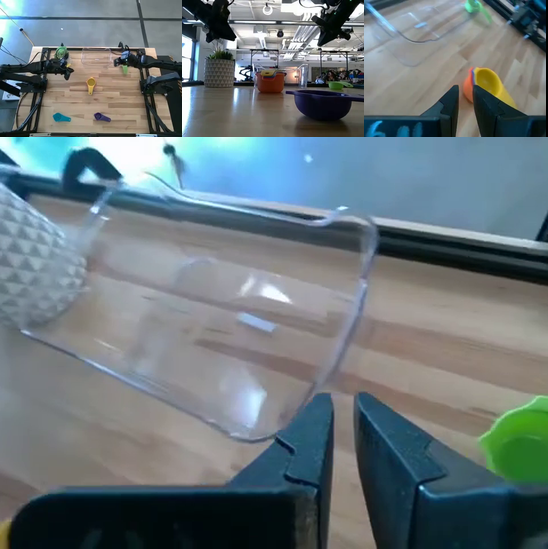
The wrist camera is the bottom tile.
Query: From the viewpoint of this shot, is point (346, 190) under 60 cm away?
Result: no
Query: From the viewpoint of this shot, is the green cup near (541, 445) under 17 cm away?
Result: no
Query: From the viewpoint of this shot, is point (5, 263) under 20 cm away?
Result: no
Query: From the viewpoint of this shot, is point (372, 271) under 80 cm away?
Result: yes
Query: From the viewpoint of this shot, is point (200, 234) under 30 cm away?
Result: no
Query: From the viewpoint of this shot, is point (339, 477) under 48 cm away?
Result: yes
